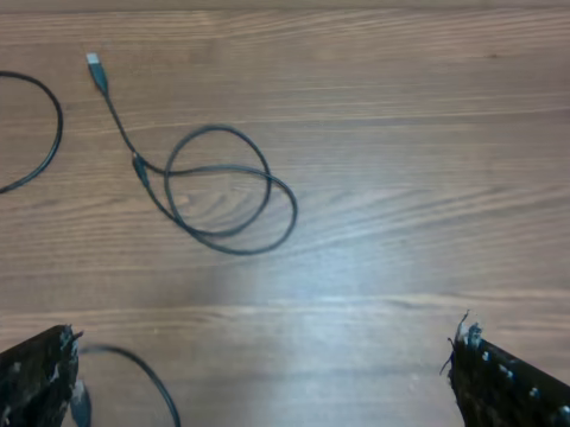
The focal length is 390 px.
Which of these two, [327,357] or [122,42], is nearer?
[327,357]

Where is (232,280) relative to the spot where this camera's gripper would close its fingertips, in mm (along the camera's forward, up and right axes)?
(318, -38, -52)

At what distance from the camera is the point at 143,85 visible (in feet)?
1.518

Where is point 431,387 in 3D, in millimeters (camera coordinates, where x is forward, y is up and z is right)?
(402, -180, 151)

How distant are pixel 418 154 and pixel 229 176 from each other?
22.6cm

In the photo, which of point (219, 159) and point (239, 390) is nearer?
point (239, 390)

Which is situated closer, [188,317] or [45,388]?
[45,388]

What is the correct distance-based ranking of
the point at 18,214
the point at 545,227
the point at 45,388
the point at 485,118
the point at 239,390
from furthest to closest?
1. the point at 485,118
2. the point at 545,227
3. the point at 18,214
4. the point at 239,390
5. the point at 45,388

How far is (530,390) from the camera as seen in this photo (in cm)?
6.9

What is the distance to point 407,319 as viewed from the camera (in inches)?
16.43

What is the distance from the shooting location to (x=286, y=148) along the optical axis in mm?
456

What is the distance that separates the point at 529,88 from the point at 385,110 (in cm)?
19.4

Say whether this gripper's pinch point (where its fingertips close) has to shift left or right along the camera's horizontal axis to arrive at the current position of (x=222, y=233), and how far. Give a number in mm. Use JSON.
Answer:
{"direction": "left", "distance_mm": 65}

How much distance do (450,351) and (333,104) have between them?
309 mm

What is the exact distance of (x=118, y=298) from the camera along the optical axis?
1.310 ft

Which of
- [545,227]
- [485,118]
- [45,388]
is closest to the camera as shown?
[45,388]

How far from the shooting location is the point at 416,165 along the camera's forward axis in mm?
463

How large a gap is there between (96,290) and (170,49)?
30.4 cm

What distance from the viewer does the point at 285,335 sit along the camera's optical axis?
40.3 cm

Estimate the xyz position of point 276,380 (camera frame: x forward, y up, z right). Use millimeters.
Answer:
(392, -170, -9)

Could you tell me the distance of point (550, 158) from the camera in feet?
1.573

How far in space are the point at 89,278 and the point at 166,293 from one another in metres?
0.085

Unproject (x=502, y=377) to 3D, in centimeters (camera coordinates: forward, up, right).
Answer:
(7.7, -3.2, 4.3)

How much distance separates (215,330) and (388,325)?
0.602 ft

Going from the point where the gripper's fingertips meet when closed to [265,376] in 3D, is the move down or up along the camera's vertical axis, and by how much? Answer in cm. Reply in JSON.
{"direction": "down", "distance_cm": 13.3}

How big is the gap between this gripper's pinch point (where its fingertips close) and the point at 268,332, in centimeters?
32.1

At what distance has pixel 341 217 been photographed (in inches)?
17.32
